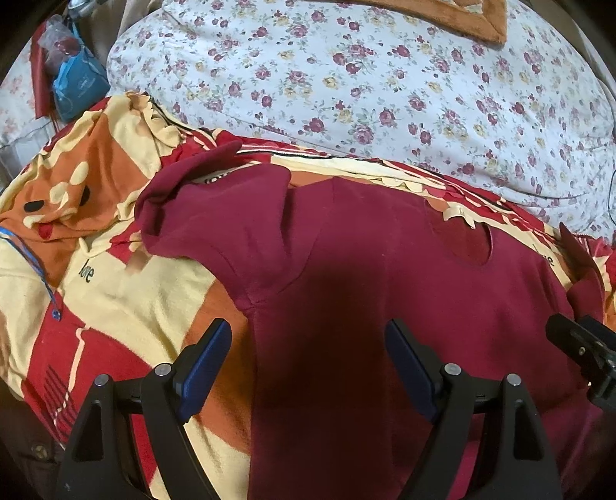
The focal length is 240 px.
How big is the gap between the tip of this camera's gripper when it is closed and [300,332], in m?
0.023

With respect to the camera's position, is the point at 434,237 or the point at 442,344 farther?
the point at 434,237

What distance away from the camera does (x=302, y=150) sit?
35.8cm

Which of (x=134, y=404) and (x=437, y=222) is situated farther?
(x=437, y=222)

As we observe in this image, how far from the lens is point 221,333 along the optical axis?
0.098 m

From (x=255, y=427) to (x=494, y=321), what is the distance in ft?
0.671

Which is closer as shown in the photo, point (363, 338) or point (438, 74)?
point (363, 338)

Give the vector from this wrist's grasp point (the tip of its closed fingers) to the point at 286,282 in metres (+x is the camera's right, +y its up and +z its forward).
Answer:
(-0.015, 0.017, 0.035)

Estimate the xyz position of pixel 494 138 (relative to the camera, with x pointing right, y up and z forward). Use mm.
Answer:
(323, 208, 275)

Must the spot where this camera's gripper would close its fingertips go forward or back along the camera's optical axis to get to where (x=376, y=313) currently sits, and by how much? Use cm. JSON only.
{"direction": "forward", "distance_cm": 2.8}

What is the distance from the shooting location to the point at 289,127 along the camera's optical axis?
13.53 inches

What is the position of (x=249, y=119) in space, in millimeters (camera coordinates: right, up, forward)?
(-100, 236, 344)

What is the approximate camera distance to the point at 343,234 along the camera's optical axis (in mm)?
201

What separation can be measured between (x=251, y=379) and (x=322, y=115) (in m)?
0.362

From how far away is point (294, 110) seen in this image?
328mm

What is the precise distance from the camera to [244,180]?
0.197m

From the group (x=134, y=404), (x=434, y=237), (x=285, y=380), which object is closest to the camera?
(x=134, y=404)

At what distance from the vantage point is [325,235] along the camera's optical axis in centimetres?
19.9

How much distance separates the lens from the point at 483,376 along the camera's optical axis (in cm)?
12.2

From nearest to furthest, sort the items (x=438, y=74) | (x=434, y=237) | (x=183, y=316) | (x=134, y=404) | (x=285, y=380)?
1. (x=134, y=404)
2. (x=285, y=380)
3. (x=183, y=316)
4. (x=434, y=237)
5. (x=438, y=74)

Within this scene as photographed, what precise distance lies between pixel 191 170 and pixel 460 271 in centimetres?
31.1

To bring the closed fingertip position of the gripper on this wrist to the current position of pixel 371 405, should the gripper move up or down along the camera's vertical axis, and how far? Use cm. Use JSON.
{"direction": "down", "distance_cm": 5.3}

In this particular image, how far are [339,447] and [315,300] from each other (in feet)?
0.327

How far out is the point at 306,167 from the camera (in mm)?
321

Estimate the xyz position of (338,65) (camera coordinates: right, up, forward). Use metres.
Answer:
(0.051, 0.315, 0.292)

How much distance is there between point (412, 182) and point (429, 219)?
0.338 ft

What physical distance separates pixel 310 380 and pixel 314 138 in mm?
344
